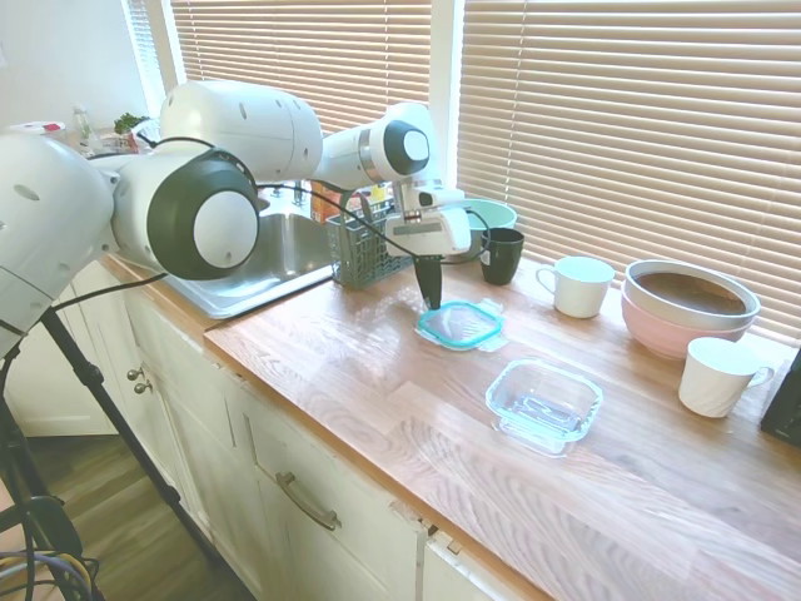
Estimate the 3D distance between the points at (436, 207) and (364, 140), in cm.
15.1
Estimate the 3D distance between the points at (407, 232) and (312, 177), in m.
0.208
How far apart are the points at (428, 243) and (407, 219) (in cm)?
5.7
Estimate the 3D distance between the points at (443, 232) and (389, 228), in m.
0.153
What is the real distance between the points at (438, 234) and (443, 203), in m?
0.054
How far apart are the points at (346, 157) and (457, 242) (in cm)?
21.9
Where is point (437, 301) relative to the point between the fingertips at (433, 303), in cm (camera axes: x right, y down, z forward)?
0.6, -0.5, -0.7
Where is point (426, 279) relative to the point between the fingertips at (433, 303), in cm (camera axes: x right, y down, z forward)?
-1.5, -4.3, -1.6
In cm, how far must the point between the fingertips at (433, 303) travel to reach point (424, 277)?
5.2
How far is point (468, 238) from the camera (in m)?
0.796
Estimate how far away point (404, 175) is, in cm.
75.6
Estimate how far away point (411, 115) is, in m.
0.783
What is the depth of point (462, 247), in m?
0.791
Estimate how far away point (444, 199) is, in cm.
78.0
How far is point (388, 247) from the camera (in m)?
0.936
